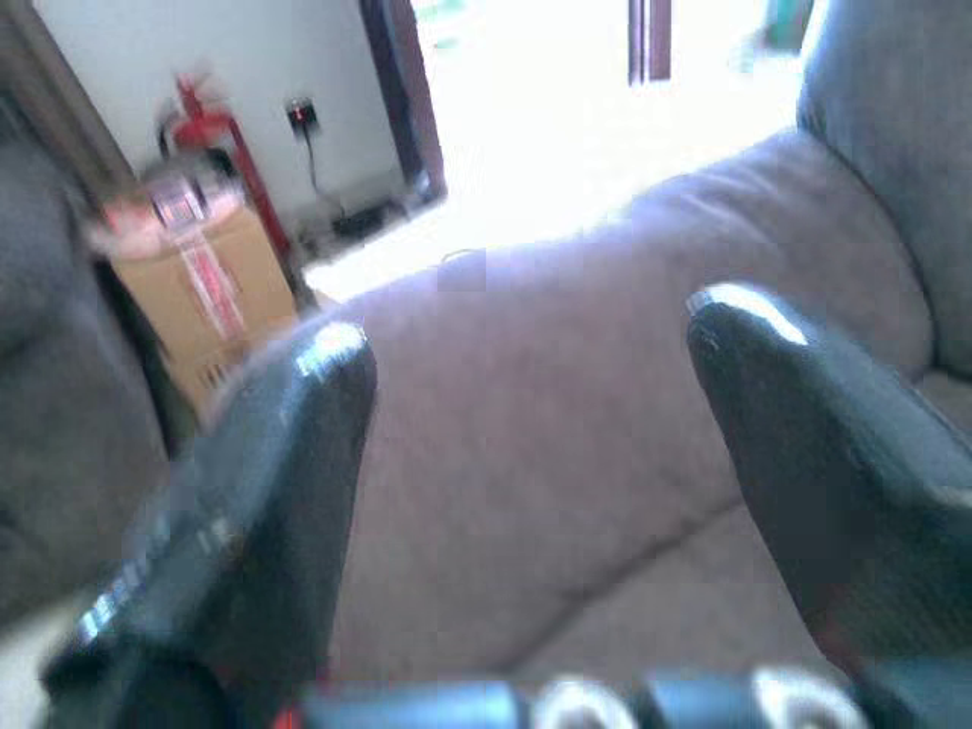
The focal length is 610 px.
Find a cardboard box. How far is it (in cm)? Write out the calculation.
Pixel: (217, 289)
Edges: (144, 314), (276, 259)
Size in pixels = sqrt((276 - 144)^2 + (314 - 259)^2) = 143 px
Actual size: about 22.4 cm
Depth = focal length * actual size / size in pixels = 610 * 22.4 / 143 = 95.6 cm
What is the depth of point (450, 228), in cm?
97.9
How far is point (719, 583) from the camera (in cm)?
37.9
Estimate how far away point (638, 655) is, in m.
0.356
